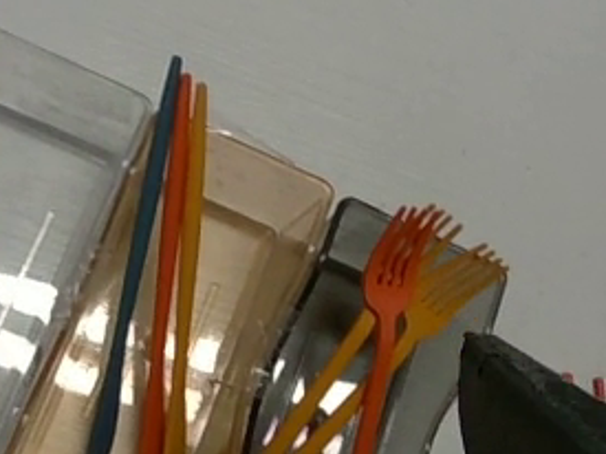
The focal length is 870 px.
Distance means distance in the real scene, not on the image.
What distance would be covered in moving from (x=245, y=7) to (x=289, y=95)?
51 millimetres

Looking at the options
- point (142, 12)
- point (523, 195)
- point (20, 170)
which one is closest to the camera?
point (20, 170)

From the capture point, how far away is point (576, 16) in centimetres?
50.5

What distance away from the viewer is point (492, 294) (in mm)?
370

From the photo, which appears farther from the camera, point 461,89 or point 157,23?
point 461,89

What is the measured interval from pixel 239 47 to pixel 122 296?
0.153m

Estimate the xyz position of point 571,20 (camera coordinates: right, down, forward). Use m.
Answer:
(0.151, -0.116, 0.503)

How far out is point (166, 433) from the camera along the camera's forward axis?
1.166ft

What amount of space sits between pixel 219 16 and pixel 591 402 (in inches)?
14.07

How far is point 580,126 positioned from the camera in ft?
1.595

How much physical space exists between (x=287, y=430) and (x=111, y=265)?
3.93 inches

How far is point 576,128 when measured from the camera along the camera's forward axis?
485 mm

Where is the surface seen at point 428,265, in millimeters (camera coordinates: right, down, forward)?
(52, 16, 366)

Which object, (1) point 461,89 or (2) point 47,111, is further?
(1) point 461,89

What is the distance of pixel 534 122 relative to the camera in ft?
1.566

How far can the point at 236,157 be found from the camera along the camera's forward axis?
35.7 cm

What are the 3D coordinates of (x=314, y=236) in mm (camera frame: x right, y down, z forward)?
(4, 4, 352)

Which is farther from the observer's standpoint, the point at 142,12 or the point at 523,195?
the point at 523,195

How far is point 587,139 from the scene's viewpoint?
485 mm

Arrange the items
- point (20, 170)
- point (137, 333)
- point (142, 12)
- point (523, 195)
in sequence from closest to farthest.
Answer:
1. point (137, 333)
2. point (20, 170)
3. point (142, 12)
4. point (523, 195)

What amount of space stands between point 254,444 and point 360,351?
0.059 m

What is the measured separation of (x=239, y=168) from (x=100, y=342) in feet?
0.301

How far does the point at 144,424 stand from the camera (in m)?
0.357
